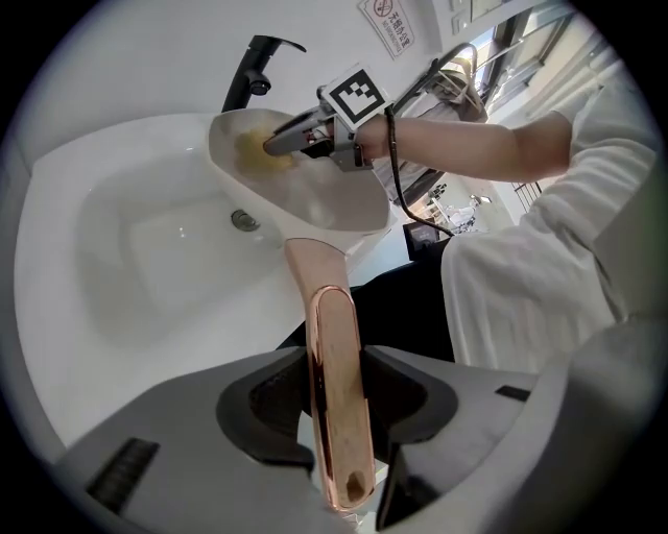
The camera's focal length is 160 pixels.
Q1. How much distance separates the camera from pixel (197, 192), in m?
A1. about 0.253 m

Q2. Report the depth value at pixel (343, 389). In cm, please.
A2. about 8.0 cm

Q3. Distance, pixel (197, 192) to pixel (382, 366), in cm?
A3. about 42.5 cm

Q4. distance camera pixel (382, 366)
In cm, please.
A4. about 7.0 cm

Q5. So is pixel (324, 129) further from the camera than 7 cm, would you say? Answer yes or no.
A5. yes

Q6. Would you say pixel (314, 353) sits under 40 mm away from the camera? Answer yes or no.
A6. no

